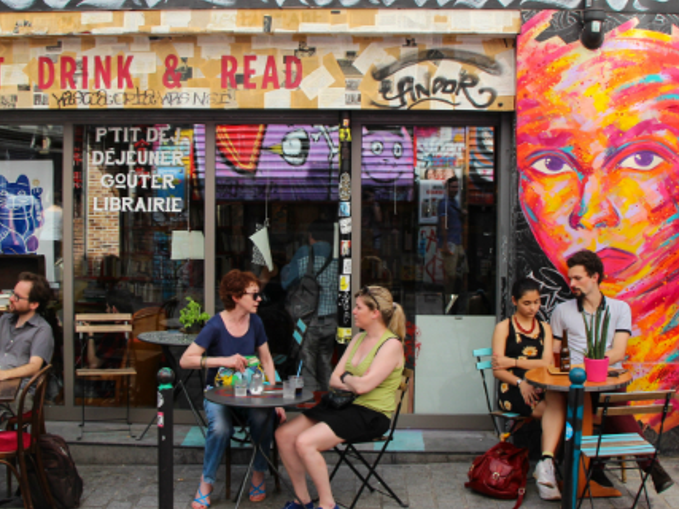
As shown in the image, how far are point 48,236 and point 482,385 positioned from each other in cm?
404

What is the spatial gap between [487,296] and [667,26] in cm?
260

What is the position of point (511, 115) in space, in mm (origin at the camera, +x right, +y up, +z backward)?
(1441, 1173, -6656)

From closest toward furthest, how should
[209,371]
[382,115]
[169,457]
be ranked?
1. [169,457]
2. [209,371]
3. [382,115]

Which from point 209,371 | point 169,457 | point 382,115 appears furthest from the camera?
point 382,115

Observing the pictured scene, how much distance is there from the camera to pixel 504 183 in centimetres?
674

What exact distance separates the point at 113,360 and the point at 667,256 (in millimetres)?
4716

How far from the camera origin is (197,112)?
671cm

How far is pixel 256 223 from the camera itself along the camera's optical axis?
685cm

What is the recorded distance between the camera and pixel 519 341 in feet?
18.9

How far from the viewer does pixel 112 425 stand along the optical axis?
684cm

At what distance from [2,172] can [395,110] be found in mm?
3524

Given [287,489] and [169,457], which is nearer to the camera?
[169,457]

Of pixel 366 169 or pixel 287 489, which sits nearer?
pixel 287 489

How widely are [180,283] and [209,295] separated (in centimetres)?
29

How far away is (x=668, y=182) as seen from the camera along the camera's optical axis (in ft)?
20.7

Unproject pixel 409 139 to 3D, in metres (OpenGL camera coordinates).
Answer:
(0.60, 1.00, -6.79)

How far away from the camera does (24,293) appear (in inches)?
218

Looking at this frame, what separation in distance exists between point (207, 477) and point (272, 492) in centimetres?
56

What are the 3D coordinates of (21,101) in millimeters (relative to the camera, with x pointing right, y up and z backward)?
(-2719, 1311, -6593)

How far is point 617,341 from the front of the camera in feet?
18.6

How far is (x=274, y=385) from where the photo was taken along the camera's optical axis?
17.6 feet
